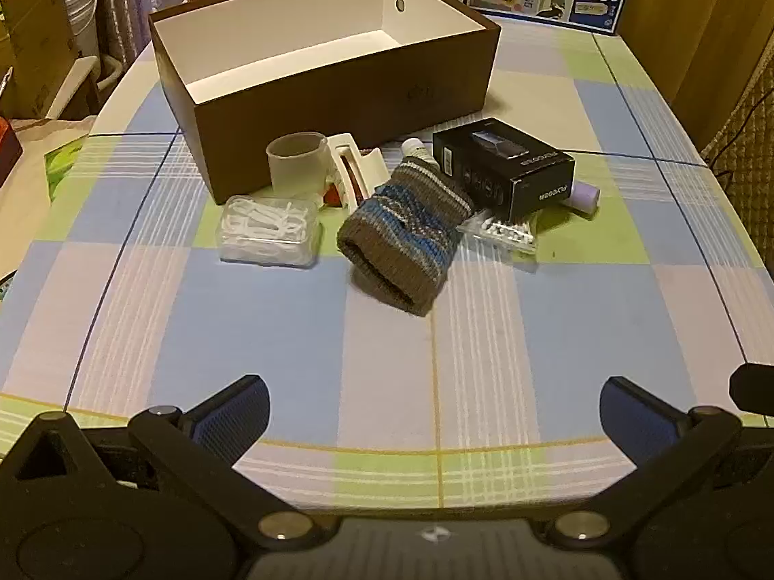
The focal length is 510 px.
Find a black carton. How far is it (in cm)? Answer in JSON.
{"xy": [505, 166], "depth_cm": 44.1}
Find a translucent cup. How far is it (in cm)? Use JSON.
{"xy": [295, 161], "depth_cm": 41.8}
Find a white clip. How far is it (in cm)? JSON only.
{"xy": [349, 163], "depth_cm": 47.2}
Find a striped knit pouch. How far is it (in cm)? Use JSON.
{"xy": [407, 234], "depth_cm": 42.3}
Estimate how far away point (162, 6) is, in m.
1.45
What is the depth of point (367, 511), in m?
0.30
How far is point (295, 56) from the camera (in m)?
0.65
